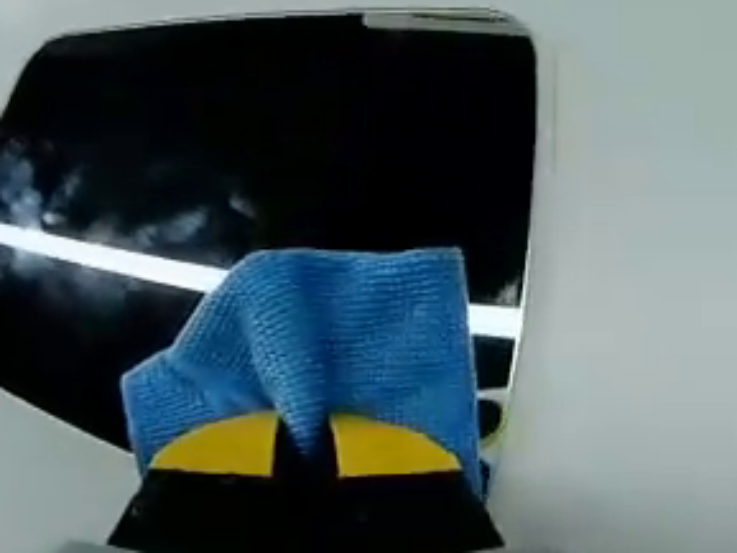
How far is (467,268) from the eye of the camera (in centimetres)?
14.1

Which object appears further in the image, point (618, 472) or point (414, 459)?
point (618, 472)

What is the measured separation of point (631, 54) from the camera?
0.500 feet

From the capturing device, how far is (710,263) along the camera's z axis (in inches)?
5.23

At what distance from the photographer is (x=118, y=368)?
6.06 inches

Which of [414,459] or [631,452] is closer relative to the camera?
[414,459]

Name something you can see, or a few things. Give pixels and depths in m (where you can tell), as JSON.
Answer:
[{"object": "cloth", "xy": [309, 335], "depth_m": 0.110}, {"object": "glass", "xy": [197, 156]}]

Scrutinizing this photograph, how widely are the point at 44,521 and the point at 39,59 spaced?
20.9cm

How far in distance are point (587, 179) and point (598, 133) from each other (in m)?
0.016

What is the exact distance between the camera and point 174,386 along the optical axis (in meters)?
0.117

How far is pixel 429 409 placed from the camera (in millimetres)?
117

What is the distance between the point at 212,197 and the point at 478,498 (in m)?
0.121

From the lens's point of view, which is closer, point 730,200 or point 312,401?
point 312,401

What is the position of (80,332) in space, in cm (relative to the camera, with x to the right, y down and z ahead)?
(-9.4, 2.2, 16.0)

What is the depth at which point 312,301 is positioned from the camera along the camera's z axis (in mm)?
112

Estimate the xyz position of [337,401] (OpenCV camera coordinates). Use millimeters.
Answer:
(-6, 27, 113)

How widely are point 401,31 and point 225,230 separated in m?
0.088

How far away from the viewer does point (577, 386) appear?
0.133 metres
